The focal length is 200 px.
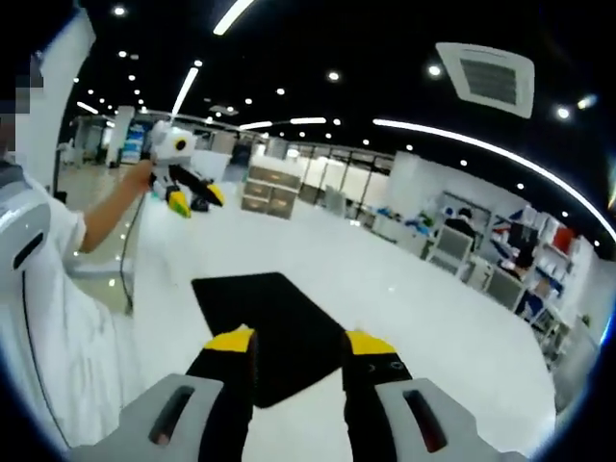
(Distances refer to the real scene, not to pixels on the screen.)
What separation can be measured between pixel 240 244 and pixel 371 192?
5.461 meters

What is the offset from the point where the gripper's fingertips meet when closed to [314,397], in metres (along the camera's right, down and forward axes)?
(0.001, 0.131, 0.057)

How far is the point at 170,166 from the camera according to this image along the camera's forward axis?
0.987ft

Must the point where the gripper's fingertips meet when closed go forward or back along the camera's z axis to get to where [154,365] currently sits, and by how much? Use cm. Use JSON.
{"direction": "forward", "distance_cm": 2.2}

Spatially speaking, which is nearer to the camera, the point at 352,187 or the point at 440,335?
the point at 440,335

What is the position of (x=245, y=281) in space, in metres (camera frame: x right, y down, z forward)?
(-0.113, 0.085, 0.384)

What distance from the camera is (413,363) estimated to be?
0.262m

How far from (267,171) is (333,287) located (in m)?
0.572

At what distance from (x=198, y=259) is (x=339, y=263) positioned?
402 mm

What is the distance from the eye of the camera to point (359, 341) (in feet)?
0.307

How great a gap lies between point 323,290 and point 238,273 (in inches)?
7.37

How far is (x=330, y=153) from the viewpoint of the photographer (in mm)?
5712

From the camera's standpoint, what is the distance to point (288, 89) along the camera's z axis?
139.01 inches

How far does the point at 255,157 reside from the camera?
2.718 feet

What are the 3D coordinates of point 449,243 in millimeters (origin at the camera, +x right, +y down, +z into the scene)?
(1665, 52, 1884)

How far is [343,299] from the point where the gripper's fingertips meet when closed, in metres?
0.312

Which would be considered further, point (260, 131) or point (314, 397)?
point (260, 131)

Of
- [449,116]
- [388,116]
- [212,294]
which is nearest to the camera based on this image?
[212,294]

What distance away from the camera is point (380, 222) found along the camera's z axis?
499.9 cm

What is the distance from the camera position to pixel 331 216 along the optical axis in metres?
1.448

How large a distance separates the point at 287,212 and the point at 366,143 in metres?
5.332

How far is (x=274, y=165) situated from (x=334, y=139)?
5.489 metres

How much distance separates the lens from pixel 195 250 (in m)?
0.430

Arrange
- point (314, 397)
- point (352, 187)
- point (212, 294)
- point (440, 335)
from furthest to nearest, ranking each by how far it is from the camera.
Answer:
point (352, 187) > point (440, 335) > point (212, 294) > point (314, 397)

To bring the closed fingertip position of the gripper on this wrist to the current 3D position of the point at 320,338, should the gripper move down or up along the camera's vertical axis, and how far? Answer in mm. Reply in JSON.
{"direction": "down", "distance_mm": 100}

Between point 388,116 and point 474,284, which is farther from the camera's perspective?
point 388,116

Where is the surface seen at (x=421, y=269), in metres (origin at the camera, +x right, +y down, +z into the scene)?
(0.527, 0.141, 0.798)
